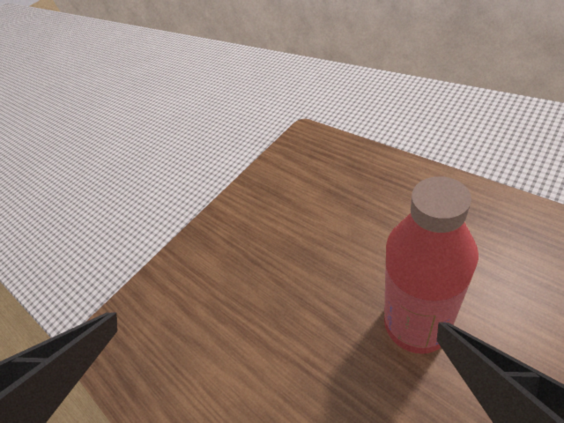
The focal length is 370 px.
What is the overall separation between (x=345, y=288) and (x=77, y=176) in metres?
0.456

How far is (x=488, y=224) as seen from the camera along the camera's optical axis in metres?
0.381

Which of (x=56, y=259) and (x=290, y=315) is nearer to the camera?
(x=290, y=315)

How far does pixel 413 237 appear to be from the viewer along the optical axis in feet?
0.717

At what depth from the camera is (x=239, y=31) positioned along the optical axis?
942 millimetres

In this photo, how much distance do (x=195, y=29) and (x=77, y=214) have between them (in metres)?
0.735

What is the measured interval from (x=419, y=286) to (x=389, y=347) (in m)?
0.121

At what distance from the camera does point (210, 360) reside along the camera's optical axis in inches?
13.78

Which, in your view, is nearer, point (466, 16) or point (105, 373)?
point (105, 373)

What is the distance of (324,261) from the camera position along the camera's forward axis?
39.3 centimetres

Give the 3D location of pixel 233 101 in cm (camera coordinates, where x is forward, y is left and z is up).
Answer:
(62.1, 8.2, 18.4)

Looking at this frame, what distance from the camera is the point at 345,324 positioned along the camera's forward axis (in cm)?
34.6

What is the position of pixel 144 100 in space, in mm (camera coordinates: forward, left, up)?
(685, 255, 207)

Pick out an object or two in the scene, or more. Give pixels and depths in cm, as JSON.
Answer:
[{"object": "bottle", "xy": [428, 264], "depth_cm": 21.9}]

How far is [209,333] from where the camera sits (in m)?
0.368

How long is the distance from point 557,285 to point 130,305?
421 mm

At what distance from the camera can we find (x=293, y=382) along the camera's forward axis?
1.060ft

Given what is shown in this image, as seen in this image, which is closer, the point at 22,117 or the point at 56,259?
the point at 56,259
